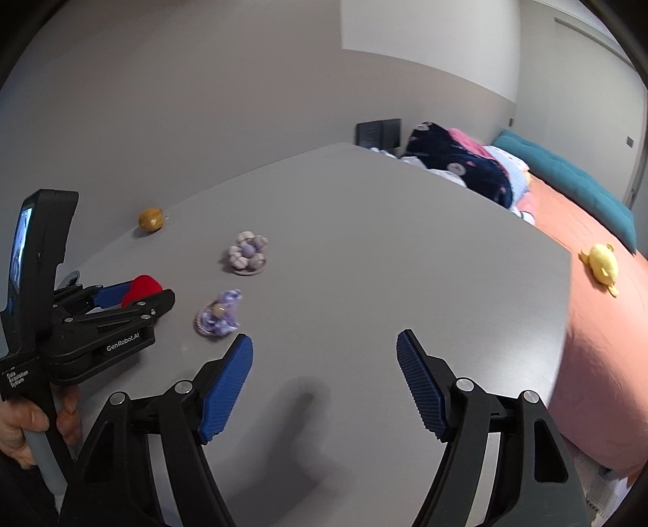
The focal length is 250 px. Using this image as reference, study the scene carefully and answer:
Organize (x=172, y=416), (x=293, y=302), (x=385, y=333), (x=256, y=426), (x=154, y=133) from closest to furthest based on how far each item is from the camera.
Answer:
(x=172, y=416) < (x=256, y=426) < (x=385, y=333) < (x=293, y=302) < (x=154, y=133)

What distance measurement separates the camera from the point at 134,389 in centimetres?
13.6

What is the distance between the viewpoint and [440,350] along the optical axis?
162 mm

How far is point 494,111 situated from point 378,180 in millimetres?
1537

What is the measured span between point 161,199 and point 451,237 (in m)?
0.402

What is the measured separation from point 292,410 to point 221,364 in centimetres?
7.3

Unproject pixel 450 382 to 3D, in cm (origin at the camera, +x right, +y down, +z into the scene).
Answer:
(4.5, 3.9, 7.4)

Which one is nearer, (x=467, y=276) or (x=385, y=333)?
(x=385, y=333)

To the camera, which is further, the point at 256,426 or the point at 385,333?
the point at 385,333

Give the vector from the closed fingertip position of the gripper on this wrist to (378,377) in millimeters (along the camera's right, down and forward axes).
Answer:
(35, 33, 23)

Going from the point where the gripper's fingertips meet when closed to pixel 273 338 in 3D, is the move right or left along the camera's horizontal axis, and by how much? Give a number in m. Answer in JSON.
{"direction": "left", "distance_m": 0.038}

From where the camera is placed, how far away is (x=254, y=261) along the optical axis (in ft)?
0.719

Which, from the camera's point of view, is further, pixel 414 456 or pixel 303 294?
pixel 303 294

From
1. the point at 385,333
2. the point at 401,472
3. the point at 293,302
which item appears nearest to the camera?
the point at 401,472

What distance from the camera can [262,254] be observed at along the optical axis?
23.9cm

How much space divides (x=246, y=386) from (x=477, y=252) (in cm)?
25.6

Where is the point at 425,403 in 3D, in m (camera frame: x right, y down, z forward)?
(0.037, 0.048, 0.076)

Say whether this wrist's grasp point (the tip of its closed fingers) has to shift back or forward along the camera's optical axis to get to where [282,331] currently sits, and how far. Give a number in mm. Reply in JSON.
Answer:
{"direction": "forward", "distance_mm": 50}

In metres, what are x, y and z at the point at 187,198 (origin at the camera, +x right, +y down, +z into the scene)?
(-0.216, -0.117, 0.339)

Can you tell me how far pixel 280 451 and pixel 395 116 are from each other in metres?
0.709

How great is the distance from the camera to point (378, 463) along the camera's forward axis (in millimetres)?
112

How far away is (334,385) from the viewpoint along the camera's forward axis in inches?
5.90

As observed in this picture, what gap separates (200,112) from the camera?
27.3 centimetres

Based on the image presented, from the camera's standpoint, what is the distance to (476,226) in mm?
269

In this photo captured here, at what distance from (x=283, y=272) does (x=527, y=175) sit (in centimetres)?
158.0

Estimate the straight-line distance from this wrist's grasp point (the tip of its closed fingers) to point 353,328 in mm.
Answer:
55

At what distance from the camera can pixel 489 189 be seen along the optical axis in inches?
17.10
